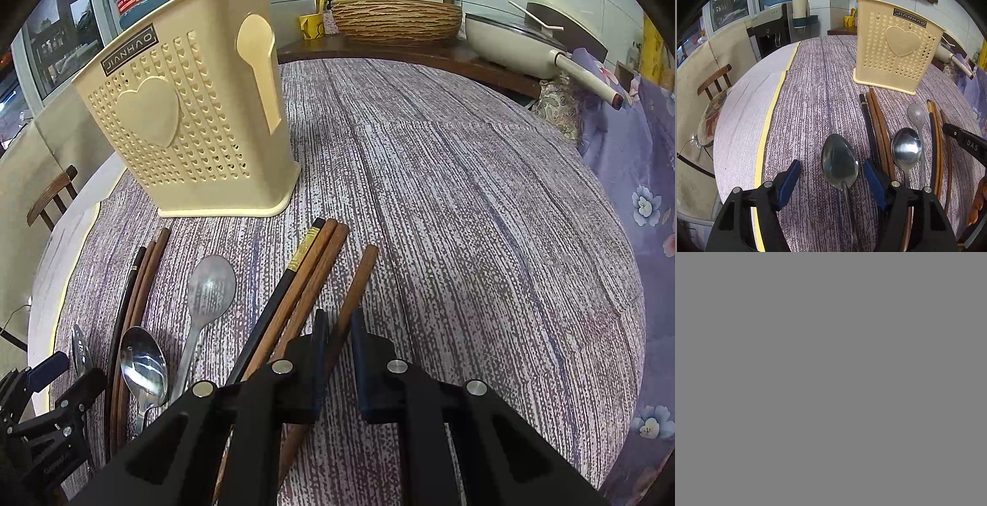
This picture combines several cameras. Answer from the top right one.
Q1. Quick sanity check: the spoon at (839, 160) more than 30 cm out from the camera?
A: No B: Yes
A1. A

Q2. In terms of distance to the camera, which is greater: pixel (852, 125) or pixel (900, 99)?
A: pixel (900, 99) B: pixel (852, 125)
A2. A

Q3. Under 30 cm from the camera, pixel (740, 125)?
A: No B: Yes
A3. B

